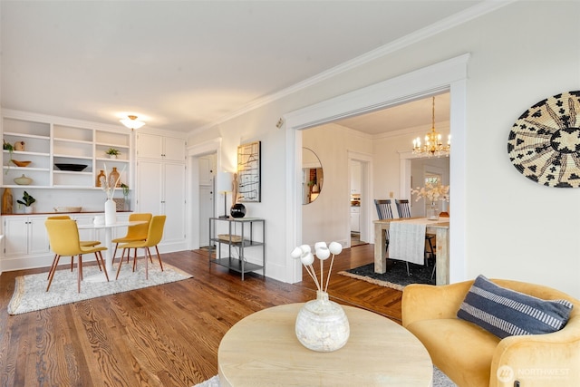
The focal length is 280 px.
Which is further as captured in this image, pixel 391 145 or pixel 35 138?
pixel 391 145

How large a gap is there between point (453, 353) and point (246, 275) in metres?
3.18

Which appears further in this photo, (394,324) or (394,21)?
(394,21)

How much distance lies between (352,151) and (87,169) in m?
5.31

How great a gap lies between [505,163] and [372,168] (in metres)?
4.76

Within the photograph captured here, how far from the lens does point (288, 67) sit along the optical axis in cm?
311

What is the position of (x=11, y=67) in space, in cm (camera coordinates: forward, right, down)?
(304, -300, -136)

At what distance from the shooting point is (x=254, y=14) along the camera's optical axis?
2.19m

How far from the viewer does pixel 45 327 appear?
97.1 inches

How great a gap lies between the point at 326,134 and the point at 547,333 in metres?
4.83

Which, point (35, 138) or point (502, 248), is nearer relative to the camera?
point (502, 248)

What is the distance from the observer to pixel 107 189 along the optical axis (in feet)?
13.2

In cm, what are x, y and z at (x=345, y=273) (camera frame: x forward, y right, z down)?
(418, 83, 118)

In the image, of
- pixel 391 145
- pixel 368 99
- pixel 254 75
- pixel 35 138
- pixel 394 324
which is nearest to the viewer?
pixel 394 324

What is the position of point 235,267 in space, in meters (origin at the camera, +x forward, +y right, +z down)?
(4.09, -0.79, 1.08)

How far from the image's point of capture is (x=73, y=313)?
2785mm

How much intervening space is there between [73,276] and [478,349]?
4.77 m

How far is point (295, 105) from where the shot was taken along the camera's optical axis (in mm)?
3656

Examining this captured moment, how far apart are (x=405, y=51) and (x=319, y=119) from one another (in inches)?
43.9

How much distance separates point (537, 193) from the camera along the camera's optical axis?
1.88 meters

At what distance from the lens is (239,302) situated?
309 cm

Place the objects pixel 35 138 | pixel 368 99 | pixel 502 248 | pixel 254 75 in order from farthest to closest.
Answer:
pixel 35 138 > pixel 254 75 > pixel 368 99 > pixel 502 248

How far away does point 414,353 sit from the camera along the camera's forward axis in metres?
1.20
